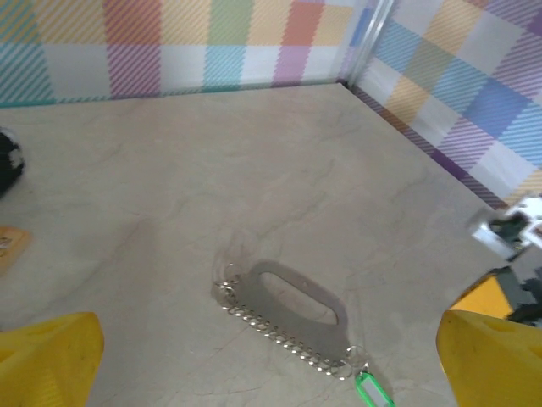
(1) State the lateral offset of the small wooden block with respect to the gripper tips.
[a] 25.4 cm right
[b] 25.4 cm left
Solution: [b] 25.4 cm left
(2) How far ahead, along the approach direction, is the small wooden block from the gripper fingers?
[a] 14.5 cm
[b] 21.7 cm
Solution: [b] 21.7 cm
